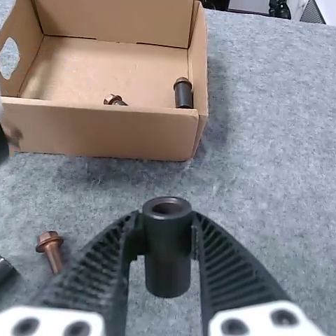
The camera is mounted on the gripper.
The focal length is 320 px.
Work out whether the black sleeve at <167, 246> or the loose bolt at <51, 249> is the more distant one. the loose bolt
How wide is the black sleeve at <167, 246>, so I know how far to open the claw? roughly 18 mm
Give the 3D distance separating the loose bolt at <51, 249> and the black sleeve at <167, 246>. roughly 145 mm
